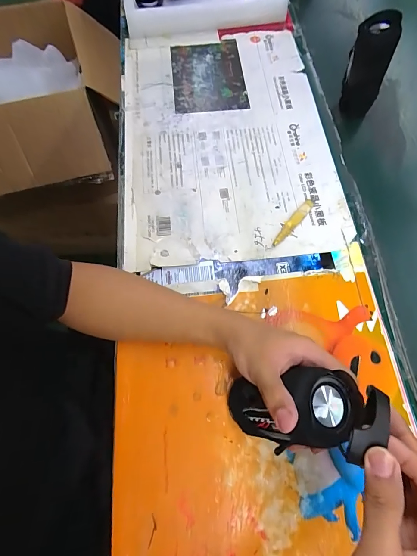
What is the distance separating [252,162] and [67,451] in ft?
1.655

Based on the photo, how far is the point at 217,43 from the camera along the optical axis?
2.162ft

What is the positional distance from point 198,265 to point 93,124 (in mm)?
509

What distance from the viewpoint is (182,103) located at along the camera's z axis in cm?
59.7

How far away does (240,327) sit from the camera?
349 millimetres

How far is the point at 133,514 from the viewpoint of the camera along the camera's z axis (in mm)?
357

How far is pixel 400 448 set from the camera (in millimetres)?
222

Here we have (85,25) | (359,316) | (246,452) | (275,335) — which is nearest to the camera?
(275,335)

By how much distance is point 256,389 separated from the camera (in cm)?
31.1

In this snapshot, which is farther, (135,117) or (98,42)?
(98,42)

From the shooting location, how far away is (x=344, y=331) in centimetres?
42.2

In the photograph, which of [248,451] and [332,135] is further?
[332,135]

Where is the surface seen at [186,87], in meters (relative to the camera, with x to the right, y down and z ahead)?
(-0.044, -0.387, 0.616)

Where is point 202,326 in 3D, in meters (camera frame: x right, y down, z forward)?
(-0.006, 0.057, 0.365)

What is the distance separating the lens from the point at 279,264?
0.466 metres

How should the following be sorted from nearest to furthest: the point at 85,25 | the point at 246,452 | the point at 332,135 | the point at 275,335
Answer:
the point at 275,335 < the point at 246,452 < the point at 332,135 < the point at 85,25

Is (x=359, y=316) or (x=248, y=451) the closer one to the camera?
(x=248, y=451)

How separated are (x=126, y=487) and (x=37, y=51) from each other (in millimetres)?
1089

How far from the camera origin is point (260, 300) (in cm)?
44.5

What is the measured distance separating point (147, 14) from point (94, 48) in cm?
31.2

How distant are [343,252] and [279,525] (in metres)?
0.366

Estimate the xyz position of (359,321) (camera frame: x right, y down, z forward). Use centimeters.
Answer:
(21.5, 6.2, 42.8)

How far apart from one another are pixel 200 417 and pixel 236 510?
10.6cm
